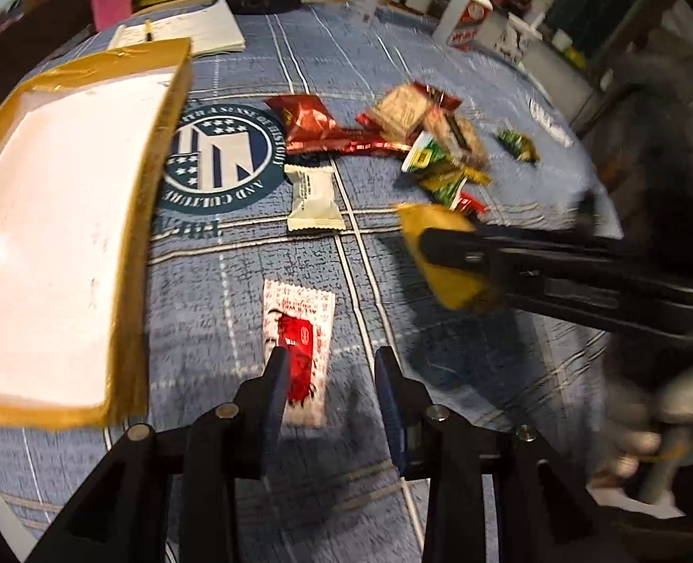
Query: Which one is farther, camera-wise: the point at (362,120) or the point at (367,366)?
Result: point at (362,120)
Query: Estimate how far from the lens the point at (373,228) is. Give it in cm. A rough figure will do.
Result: 20
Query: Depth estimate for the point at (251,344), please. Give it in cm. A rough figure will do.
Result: 15
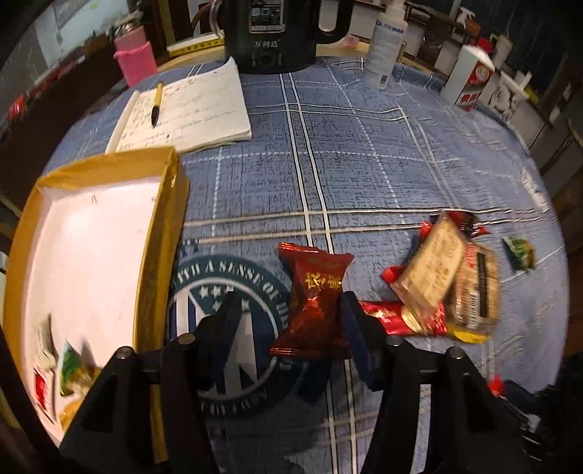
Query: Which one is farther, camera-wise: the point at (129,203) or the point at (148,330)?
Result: point at (129,203)
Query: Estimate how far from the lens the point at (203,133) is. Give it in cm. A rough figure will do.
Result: 19
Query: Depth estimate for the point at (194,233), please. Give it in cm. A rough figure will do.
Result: 16
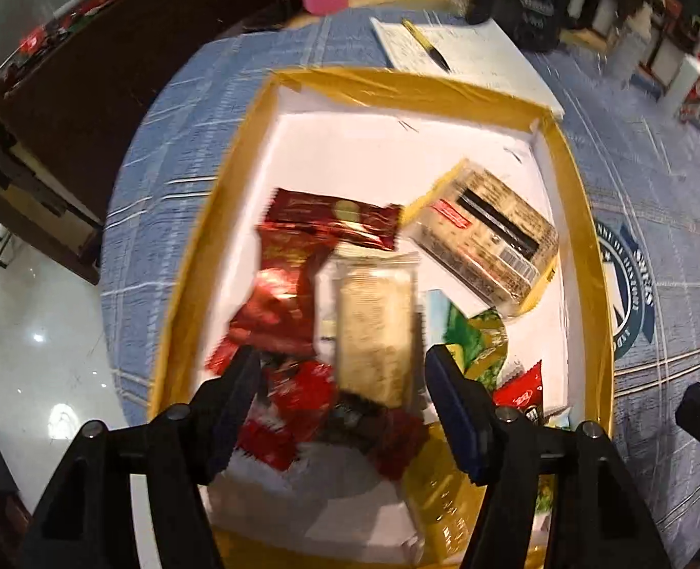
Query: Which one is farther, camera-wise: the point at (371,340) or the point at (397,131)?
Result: point at (397,131)
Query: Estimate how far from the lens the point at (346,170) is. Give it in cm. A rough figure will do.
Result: 21
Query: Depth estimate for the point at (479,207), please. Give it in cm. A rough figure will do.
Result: 18
